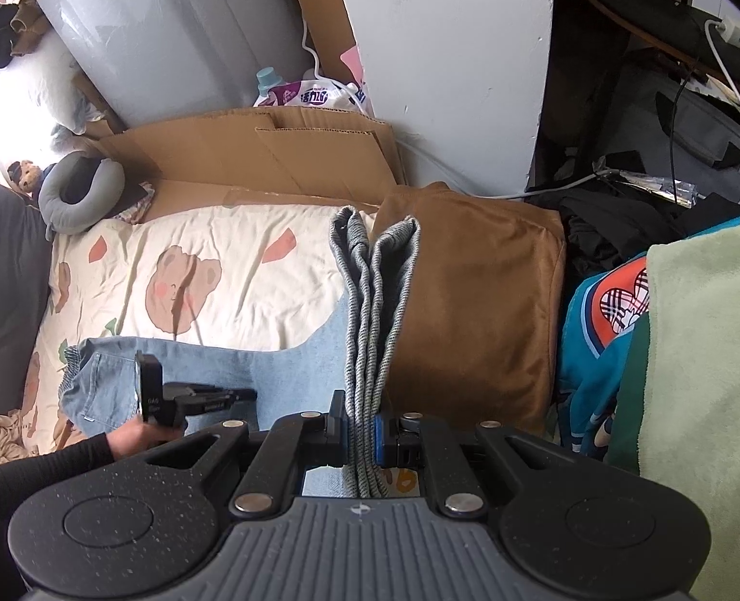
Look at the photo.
The depth of the brown cushion @ (472, 296) is 17.3 in.
The depth of the bear-print bedsheet @ (211, 272) is 25.9 in.
The depth of the grey neck pillow @ (81, 194) is 28.5 in.
The depth of the jeans @ (370, 296) is 4.9 in.
The depth of the teal printed garment @ (602, 334) is 13.0 in.
The depth of point (320, 278) is 23.5 in.
